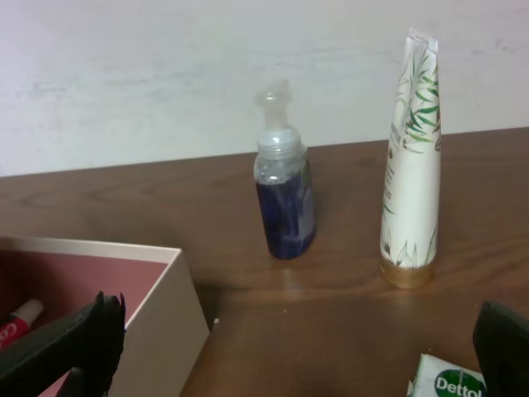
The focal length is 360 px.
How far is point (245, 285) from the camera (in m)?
0.35
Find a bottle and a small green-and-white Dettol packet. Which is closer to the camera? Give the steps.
Bottle: at (282, 170), depth ~ 32.6 cm
Small green-and-white Dettol packet: at (444, 379), depth ~ 21.6 cm
Compare the depths: 21.6 < 32.6
Answer: small green-and-white Dettol packet
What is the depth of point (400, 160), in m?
0.27
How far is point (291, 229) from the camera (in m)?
0.35
